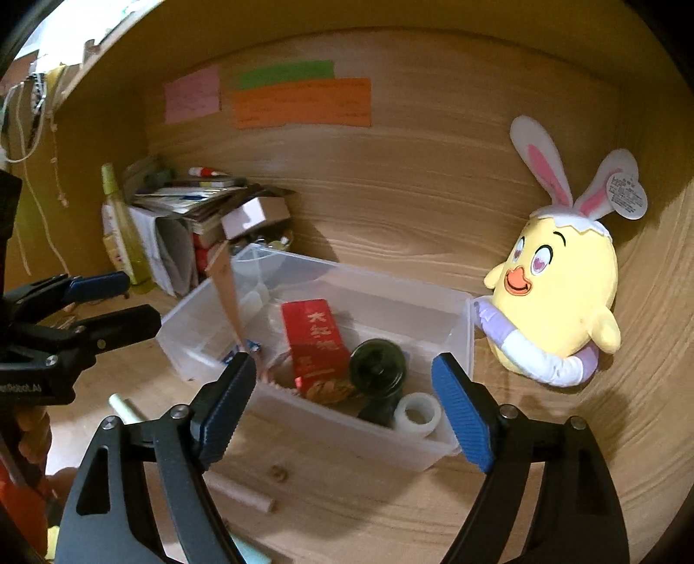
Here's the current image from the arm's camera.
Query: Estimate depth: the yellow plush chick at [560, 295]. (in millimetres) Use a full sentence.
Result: The yellow plush chick at [560, 295] lies at roughly 173mm from the camera.
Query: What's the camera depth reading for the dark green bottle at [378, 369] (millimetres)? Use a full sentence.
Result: From where the picture was taken, the dark green bottle at [378, 369] is about 173mm away.
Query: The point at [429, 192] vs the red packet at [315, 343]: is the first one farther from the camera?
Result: Yes.
